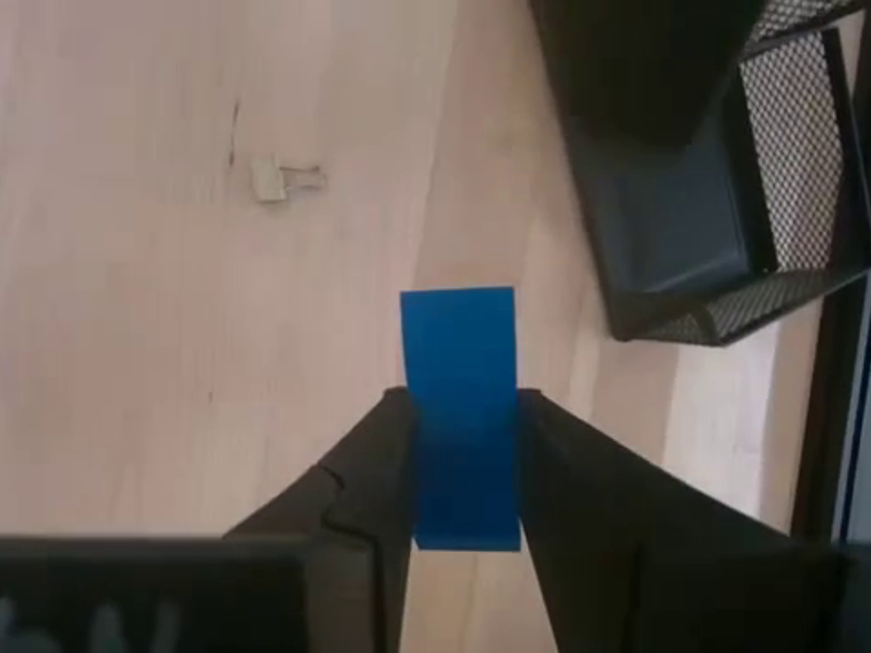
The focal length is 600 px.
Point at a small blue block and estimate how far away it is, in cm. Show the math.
Pixel: (458, 320)
Edge pixels: (457, 291), (464, 548)
Size in pixels = √((464 − 457)² + (548 − 291)²) = 257 px
Actual size ≈ 4.7 cm
Distance from the camera = focal length × actual size / size in pixels = 600 × 4.7 / 257 = 11.0 cm
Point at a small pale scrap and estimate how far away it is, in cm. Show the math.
Pixel: (276, 180)
Edge pixels: (253, 180), (325, 180)
Size in pixels = 325 − 253 = 72 px
Actual size ≈ 2.5 cm
Distance from the camera = focal length × actual size / size in pixels = 600 × 2.5 / 72 = 20.8 cm
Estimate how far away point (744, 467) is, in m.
0.307
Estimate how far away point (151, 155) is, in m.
0.189
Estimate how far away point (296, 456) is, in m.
0.214
